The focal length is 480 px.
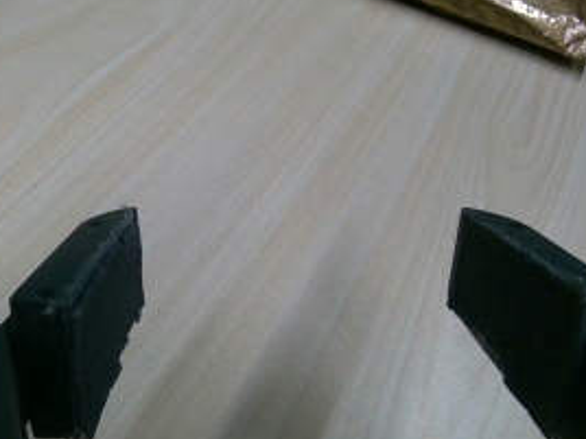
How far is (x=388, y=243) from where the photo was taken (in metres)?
0.165

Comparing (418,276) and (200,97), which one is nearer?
(418,276)

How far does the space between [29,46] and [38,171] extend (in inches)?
2.47

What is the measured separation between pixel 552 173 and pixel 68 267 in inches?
7.70

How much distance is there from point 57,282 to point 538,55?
262 millimetres

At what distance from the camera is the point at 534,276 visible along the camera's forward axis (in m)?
0.078

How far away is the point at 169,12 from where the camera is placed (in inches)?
8.14

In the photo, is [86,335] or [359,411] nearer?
[86,335]

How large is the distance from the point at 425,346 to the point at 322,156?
7.6cm

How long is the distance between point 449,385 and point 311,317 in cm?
4.4

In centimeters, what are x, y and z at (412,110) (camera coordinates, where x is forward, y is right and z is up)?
(20.6, 5.0, 4.7)

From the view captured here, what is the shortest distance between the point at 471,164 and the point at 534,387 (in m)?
0.130

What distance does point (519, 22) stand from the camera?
24.0cm

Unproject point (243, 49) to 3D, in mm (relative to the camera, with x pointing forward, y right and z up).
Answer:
(204, -22, 74)

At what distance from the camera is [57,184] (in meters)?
0.148

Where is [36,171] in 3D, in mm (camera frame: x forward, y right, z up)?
(149, -84, 16)

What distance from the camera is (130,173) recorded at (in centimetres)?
15.6

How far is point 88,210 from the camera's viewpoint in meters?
0.146

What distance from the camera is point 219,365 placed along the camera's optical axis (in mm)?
130

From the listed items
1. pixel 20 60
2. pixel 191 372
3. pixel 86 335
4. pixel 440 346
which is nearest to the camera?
pixel 86 335

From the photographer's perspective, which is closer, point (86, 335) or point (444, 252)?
point (86, 335)

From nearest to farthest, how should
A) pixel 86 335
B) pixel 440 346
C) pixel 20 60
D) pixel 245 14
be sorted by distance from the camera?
1. pixel 86 335
2. pixel 440 346
3. pixel 20 60
4. pixel 245 14

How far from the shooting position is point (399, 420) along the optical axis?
0.438 ft
